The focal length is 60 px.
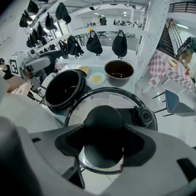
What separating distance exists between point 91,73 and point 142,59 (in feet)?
3.155

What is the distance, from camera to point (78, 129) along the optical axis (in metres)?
0.085

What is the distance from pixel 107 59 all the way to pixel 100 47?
0.674 feet

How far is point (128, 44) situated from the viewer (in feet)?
5.802

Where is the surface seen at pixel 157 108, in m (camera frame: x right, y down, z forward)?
(1.281, 0.236, 0.861)

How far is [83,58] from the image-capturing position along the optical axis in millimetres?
751

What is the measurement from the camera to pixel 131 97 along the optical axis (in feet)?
0.451

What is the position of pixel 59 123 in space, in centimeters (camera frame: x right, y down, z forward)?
(-30.4, 19.7, 40.3)

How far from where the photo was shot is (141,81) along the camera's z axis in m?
1.154

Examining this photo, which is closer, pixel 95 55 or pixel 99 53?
pixel 99 53

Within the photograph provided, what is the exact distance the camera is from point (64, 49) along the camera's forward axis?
623mm

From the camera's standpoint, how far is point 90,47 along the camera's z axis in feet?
1.505

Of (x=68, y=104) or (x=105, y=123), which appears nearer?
(x=105, y=123)

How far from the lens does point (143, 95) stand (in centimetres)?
102.4

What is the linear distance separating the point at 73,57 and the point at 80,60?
0.171m

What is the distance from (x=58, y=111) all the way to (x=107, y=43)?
121.76 inches

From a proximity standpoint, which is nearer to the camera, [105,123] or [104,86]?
[105,123]
